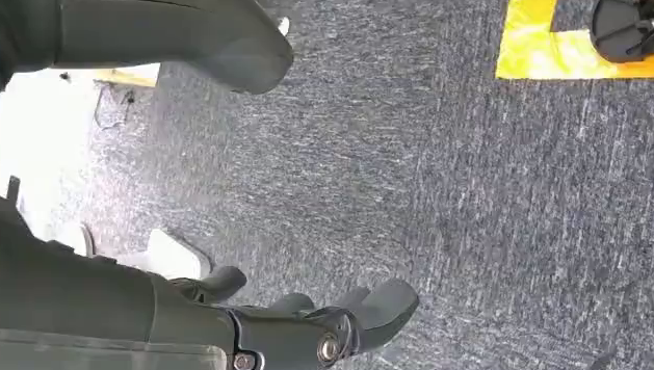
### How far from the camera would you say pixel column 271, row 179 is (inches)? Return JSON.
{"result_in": 35}

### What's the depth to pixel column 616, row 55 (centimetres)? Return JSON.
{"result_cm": 51}

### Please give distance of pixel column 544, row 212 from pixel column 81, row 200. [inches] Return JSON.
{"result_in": 60}

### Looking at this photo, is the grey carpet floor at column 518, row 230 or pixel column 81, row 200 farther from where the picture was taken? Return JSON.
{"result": "pixel column 81, row 200"}

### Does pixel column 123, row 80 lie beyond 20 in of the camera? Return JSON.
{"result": true}

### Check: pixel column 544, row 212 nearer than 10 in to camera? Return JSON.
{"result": false}

